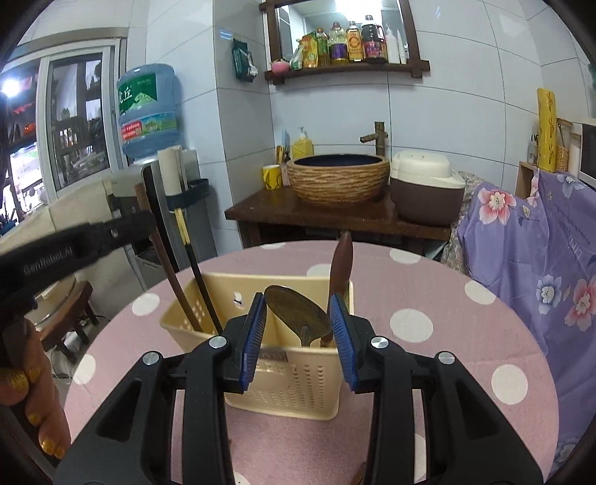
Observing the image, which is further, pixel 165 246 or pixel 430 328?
pixel 165 246

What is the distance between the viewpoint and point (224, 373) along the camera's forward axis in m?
0.07

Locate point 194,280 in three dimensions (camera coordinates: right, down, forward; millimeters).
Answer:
(-96, 36, 193)

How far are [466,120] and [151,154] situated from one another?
1.35m

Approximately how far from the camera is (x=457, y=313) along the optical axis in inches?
11.72

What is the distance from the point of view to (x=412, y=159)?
0.52m

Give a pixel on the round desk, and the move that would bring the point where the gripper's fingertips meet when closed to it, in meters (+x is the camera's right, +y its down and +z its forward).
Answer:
(428,298), offset (0.224, 0.063, 0.212)

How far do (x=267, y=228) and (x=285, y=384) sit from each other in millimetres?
761

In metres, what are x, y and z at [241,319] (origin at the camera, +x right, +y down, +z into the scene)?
(-0.026, 0.035, 0.097)

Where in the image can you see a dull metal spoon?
[298,313]

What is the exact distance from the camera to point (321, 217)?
70.3 centimetres

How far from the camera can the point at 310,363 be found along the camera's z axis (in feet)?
0.43

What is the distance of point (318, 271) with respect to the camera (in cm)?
45.0

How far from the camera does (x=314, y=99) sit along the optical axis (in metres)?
0.94

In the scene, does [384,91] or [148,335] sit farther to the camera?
[384,91]

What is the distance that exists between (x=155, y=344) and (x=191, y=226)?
680 millimetres

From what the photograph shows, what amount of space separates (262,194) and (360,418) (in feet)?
2.98

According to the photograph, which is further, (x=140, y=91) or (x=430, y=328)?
(x=140, y=91)

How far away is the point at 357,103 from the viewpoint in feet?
2.90
